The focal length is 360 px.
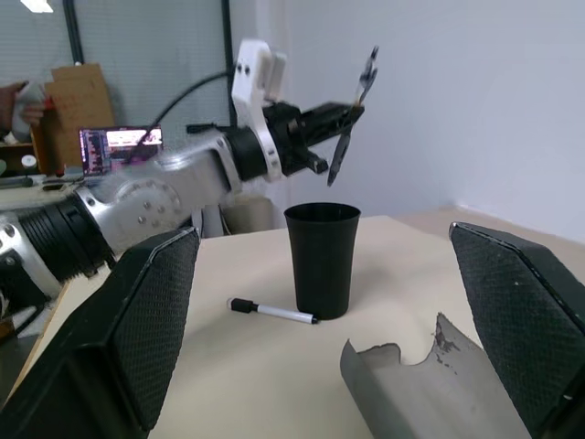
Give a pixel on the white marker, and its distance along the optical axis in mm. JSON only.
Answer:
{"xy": [271, 311], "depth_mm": 394}

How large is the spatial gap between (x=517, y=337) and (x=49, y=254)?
257mm

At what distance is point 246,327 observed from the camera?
0.379 metres

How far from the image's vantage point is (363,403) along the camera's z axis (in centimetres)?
25.8

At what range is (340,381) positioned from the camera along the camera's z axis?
11.54 inches

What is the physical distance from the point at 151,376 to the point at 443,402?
0.868ft

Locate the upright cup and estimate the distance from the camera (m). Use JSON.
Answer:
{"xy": [322, 260], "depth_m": 0.366}

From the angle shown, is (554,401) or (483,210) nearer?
(554,401)

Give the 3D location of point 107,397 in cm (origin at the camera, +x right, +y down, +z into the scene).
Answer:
(-3.1, 3.0, 6.0)

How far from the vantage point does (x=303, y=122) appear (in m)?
0.312

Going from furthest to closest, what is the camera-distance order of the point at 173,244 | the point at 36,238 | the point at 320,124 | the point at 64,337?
the point at 320,124 → the point at 36,238 → the point at 173,244 → the point at 64,337

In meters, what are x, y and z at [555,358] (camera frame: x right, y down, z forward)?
(0.047, 0.025, 0.063)

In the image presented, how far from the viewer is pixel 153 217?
26.0 cm

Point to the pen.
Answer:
(339, 155)

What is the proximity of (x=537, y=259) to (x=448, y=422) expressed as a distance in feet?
0.758

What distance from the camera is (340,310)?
0.386 m

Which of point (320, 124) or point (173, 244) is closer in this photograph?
point (173, 244)

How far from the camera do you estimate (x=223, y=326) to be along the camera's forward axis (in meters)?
0.385

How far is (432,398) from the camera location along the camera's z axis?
0.880 feet
